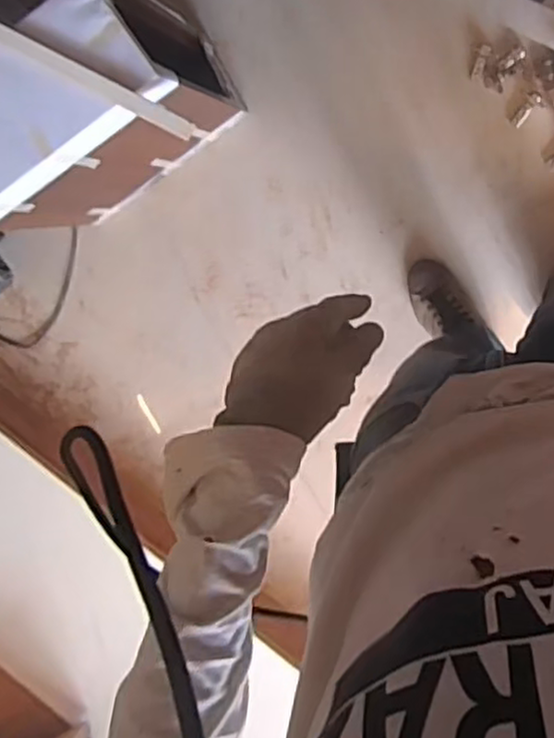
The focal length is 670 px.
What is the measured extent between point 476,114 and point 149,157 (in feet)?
2.217

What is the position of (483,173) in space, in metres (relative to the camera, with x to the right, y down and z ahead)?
(0.418, -0.397, 1.261)

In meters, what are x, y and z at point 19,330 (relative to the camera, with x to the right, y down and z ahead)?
(-0.534, -0.115, 1.605)

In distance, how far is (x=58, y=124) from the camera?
39.28 inches

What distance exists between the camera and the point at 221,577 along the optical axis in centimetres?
44.6

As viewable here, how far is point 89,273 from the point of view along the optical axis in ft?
5.041

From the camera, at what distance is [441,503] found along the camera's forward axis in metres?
0.393

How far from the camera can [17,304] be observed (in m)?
1.582

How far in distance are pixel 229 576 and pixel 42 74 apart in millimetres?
832

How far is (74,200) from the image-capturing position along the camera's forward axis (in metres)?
1.446

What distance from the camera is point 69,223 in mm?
1489

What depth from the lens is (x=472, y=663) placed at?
0.272m

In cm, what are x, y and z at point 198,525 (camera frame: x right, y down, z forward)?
(-4.1, 8.5, 45.8)

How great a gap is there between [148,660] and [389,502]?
160 millimetres

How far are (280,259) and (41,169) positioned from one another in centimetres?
52.5

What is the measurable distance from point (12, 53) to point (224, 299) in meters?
0.641

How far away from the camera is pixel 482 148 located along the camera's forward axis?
1245 millimetres
